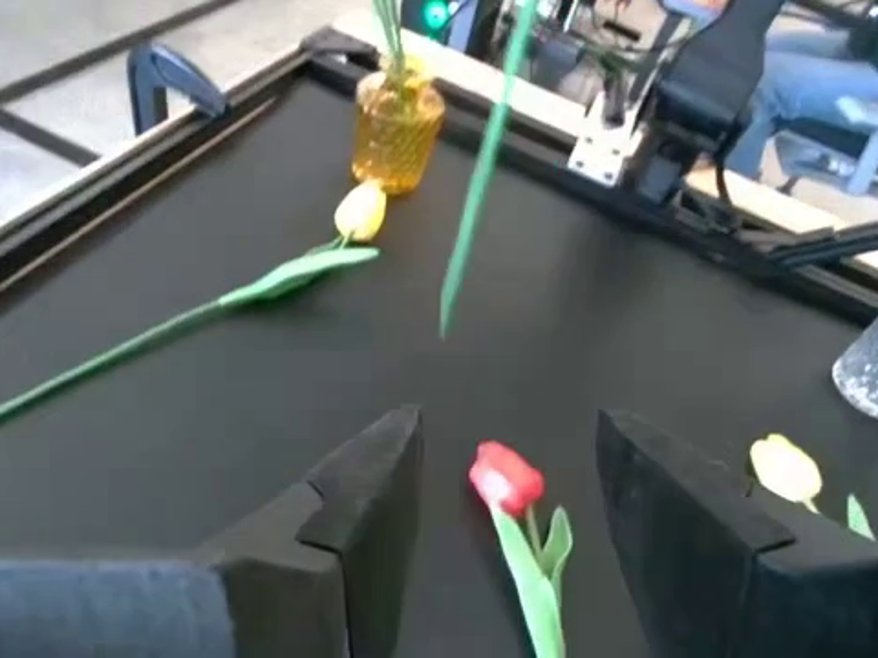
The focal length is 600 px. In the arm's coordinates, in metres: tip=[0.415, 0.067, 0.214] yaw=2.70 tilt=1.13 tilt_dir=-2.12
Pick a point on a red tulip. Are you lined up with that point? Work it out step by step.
Red tulip: at (503, 479)
Going straight down, the gripper lands: below the picture
Gap right in the picture ≈ 0.058 m
Gap up in the picture ≈ 0.108 m
Picture right, in the arm's axes = (cos(yaw), sin(yaw)) = (cos(2.70), sin(2.70)) = (-0.904, 0.427)
Picture up, in the arm's axes = (-sin(yaw), cos(yaw)) = (-0.427, -0.904)
Move = gap right · picture right + gap up · picture up = 0.058 · (-0.904, 0.427) + 0.108 · (-0.427, -0.904) = (-0.099, -0.073) m
New position = tip + move = (0.415, 0.067) + (-0.099, -0.073) = (0.316, -0.006) m
Distance to move = √((-0.099)² + (-0.073)²) = 0.123 m
Lined up (within 0.02 m)? 0.123 ≥ 0.02, so no
